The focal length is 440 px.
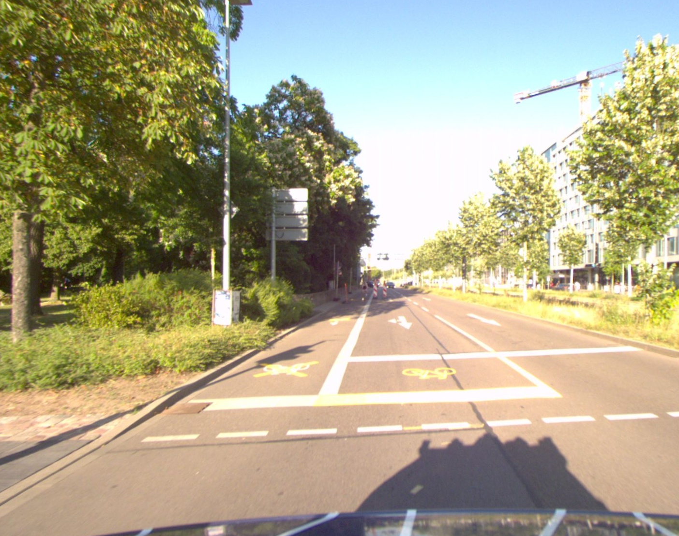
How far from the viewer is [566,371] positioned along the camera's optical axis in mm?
7137

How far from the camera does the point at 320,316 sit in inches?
794

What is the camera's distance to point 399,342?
1151 centimetres

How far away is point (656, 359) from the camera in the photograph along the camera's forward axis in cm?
753

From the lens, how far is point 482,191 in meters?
30.0

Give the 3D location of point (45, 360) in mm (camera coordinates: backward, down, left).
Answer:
(-7442, 1415, 4318)

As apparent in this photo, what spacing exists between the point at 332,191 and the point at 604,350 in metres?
16.5

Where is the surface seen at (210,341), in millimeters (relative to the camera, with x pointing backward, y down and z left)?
(-9701, 1549, 2567)

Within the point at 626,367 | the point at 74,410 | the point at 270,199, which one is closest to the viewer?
the point at 74,410

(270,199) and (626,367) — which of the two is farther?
(270,199)

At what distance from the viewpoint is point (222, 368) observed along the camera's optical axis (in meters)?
8.65

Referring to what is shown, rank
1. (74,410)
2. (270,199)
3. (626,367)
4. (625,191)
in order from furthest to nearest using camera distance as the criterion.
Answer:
(270,199), (625,191), (626,367), (74,410)

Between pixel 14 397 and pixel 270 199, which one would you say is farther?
pixel 270 199

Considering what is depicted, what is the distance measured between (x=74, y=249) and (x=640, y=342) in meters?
30.0

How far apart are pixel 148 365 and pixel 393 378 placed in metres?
3.89

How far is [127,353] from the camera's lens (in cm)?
781

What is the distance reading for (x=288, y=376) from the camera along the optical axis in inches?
316

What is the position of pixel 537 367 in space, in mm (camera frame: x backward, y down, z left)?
(-7667, 1863, -3733)

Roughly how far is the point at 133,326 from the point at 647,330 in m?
12.8

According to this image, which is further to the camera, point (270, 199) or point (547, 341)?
point (270, 199)

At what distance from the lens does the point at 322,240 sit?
31266 millimetres

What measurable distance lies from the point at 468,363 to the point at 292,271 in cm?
1746

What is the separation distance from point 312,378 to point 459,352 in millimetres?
3672
